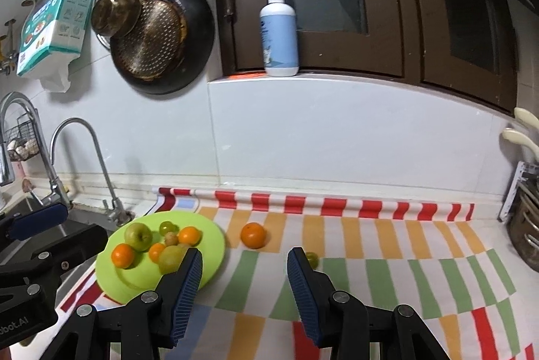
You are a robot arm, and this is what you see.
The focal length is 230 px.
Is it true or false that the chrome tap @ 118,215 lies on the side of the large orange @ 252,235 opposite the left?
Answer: False
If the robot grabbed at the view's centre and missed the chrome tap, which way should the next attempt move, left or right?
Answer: Left
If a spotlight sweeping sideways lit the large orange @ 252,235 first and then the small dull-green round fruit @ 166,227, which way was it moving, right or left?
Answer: Left
